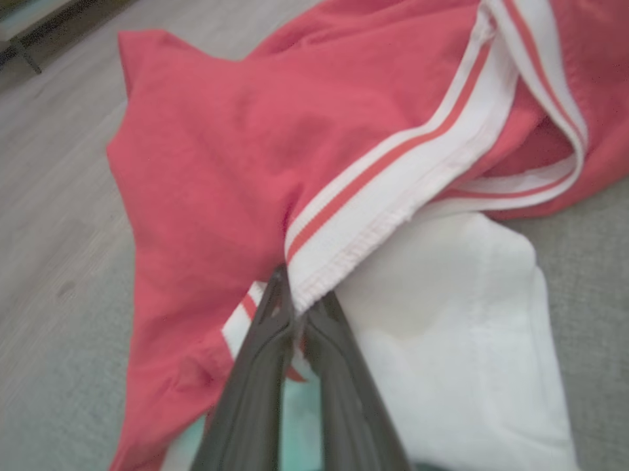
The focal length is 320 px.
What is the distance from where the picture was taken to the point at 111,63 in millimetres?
1065

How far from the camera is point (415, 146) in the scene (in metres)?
0.106

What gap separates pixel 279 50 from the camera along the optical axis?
0.547ft

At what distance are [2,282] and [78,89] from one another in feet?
2.354

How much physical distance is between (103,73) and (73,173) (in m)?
0.487

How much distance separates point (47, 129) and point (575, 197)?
1.195 meters

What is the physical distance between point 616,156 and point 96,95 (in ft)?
4.021

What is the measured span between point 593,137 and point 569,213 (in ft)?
0.090

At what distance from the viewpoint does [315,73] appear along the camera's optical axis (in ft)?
0.444

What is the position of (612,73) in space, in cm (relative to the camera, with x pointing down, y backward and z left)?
(-5.5, -10.9, -10.0)

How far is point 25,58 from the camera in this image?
1.135 m

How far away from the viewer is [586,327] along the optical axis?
9.4 centimetres

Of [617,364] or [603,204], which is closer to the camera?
[617,364]

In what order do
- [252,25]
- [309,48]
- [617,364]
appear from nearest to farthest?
1. [617,364]
2. [309,48]
3. [252,25]

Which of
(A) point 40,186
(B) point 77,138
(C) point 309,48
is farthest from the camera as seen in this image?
(B) point 77,138

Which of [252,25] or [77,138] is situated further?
[252,25]

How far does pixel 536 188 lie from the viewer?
0.362 ft

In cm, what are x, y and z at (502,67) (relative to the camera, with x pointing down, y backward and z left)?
(-5.9, -11.4, -6.5)

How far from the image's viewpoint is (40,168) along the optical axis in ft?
2.559

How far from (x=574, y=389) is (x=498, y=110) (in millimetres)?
88

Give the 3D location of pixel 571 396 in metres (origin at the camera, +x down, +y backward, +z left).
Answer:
(0.043, -0.084, -0.069)

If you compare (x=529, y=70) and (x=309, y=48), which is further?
(x=309, y=48)

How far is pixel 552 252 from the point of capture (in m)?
0.106
